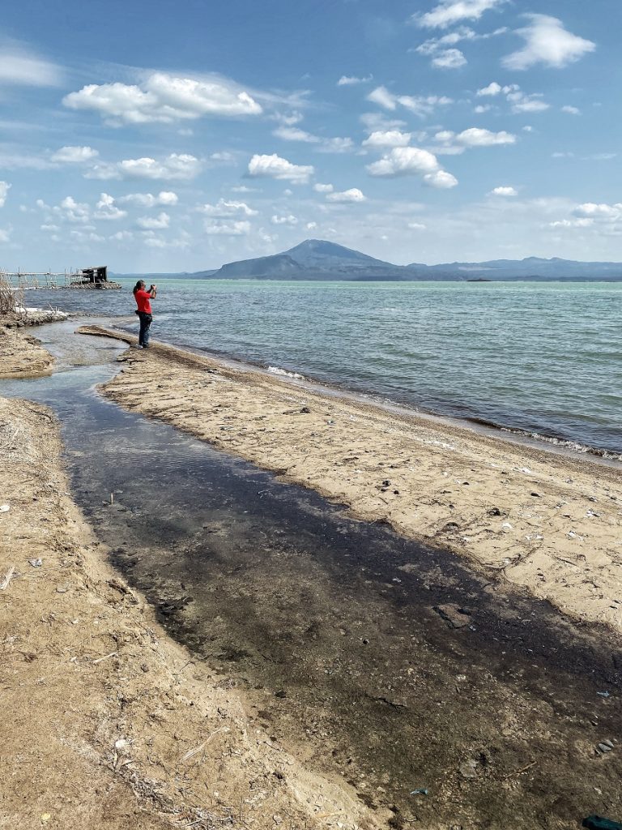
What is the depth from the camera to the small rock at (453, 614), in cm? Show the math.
Edge pixels: (432, 607), (470, 625)
Physical size parallel to the image plane ≈ 42.3 cm
Apparent size = √((470 - 432)² + (625 - 607)²) = 42 px
Focal length ≈ 500 px
Distance = focal length × physical size / apparent size = 500 × 42.3 / 42 = 503.6 cm
